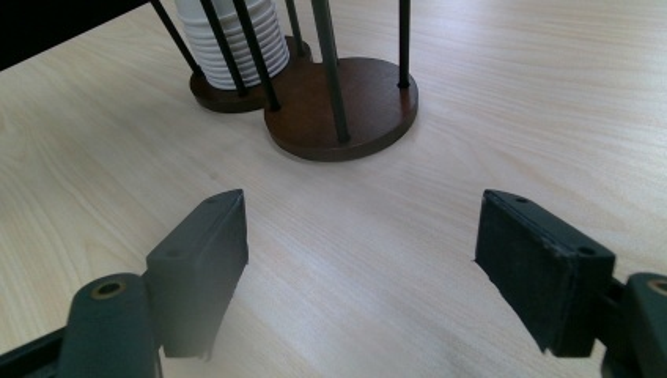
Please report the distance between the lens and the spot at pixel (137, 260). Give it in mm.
approx. 187 mm
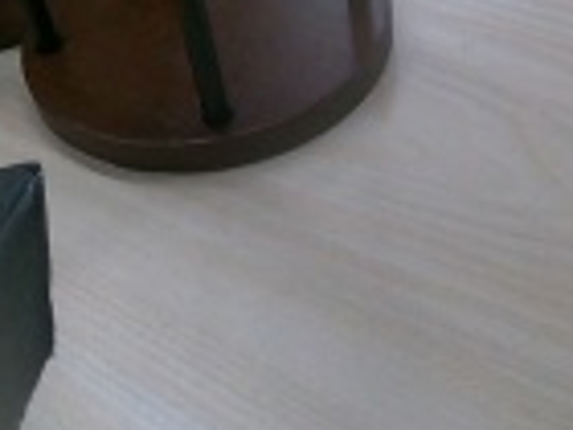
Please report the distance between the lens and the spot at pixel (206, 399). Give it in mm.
approx. 183 mm
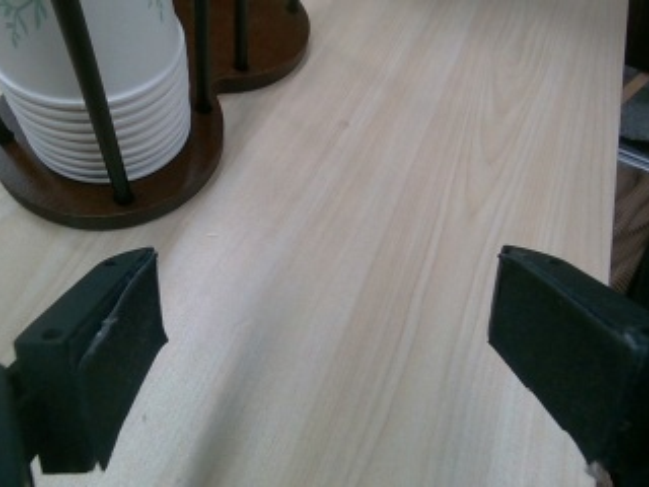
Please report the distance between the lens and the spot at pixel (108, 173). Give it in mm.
approx. 160 mm
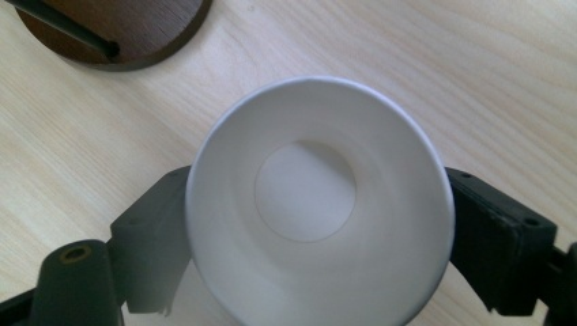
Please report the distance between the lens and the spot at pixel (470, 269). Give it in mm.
approx. 78 mm
